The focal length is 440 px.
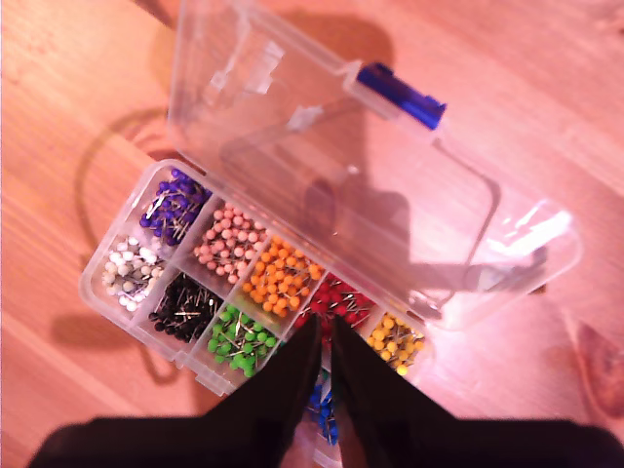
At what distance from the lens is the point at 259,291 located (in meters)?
0.17

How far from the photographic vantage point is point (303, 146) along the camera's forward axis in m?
0.17

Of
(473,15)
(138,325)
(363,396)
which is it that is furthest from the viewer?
(138,325)

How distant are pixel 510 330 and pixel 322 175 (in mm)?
95

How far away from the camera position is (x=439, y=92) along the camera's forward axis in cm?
16.7

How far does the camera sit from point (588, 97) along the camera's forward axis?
163 millimetres

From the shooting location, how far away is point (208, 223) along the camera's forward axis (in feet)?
0.56

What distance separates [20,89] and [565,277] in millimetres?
228

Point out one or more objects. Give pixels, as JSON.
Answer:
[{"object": "clear organiser box", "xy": [93, 283]}]

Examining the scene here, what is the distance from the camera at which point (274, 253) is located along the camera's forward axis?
0.556 ft

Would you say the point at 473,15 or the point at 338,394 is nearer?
the point at 338,394

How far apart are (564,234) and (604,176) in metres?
0.03

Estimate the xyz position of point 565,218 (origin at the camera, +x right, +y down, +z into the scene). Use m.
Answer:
(0.093, -0.007, 0.168)

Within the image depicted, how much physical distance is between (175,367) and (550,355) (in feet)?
0.50

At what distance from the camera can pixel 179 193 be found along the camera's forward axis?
0.554ft

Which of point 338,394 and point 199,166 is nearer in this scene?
point 338,394

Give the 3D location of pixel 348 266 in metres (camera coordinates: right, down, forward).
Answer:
(0.011, 0.011, 0.165)

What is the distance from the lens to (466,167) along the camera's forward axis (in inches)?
6.63
